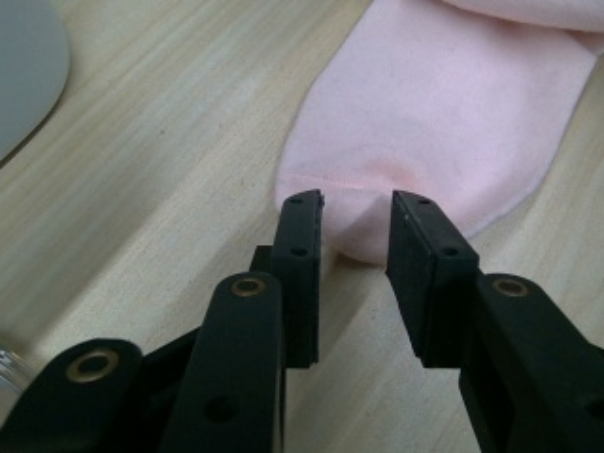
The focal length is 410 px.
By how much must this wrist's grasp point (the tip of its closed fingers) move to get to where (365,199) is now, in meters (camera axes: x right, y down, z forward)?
(0.001, -0.010, 0.002)

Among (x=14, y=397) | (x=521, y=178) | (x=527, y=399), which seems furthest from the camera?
(x=521, y=178)

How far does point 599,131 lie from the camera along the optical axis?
14.1cm

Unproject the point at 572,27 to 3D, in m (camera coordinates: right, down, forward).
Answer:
(0.094, -0.069, 0.135)

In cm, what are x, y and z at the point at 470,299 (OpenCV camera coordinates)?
(3.1, 1.3, 7.3)

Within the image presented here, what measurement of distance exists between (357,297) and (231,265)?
39 mm

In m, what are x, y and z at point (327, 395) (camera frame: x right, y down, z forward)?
(0.007, 0.047, 0.114)

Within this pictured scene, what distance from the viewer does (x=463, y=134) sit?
0.411 ft

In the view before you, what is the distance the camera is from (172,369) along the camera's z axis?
6.8 centimetres

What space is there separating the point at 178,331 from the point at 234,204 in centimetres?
4.0

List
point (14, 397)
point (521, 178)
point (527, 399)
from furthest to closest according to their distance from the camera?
1. point (521, 178)
2. point (14, 397)
3. point (527, 399)

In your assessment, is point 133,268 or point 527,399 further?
point 133,268

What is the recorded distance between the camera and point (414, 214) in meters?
0.088

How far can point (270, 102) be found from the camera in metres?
0.136

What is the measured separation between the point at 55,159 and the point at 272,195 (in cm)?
6.6

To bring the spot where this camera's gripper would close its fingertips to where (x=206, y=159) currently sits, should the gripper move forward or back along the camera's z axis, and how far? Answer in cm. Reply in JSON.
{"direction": "forward", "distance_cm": 1.9}

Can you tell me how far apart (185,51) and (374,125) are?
0.224ft

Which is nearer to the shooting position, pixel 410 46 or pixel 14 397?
pixel 14 397

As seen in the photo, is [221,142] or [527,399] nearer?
[527,399]

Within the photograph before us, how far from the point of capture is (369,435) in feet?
0.369

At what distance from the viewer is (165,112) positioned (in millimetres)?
133

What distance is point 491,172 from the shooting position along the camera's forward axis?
12.9 cm

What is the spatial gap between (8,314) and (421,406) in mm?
117

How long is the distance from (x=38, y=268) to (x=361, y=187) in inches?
3.68

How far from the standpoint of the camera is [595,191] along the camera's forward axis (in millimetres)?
135

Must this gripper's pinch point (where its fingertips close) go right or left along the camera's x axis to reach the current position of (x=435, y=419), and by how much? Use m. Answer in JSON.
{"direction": "right", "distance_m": 0.021}

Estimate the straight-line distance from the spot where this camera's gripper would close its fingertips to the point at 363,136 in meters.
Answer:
0.030
